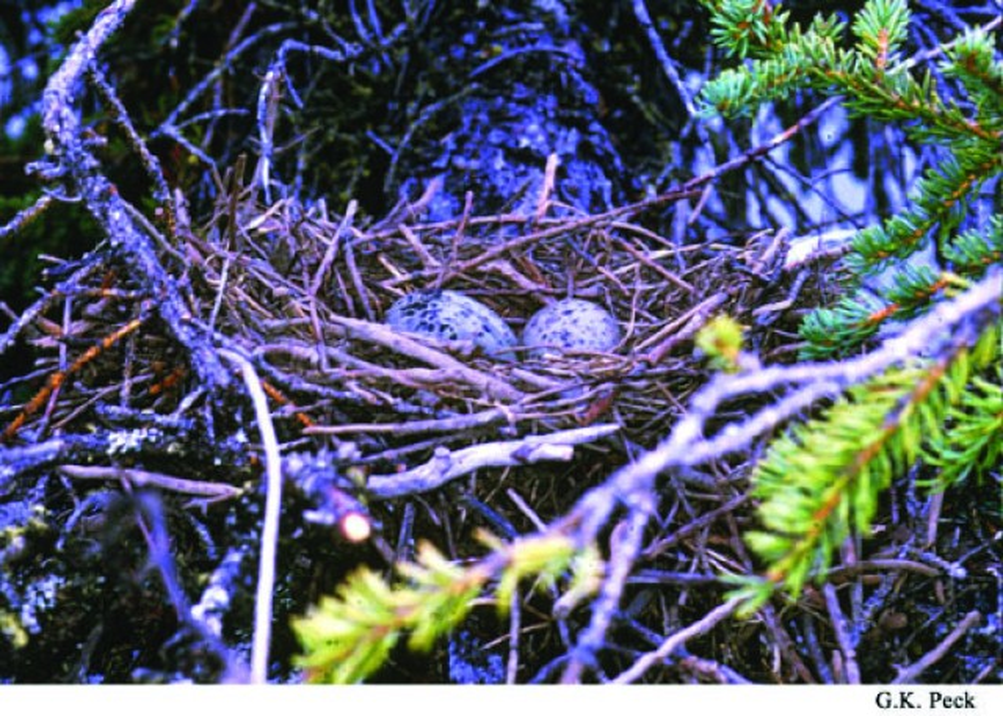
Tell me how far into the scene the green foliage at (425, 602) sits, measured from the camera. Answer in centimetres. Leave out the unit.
34.1
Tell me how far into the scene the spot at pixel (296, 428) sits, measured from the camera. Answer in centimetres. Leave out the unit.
49.6
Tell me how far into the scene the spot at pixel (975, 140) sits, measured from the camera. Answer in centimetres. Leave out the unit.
44.8
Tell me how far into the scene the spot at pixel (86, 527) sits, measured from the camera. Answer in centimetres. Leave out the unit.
47.0
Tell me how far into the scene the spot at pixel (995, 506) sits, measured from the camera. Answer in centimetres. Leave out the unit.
47.7
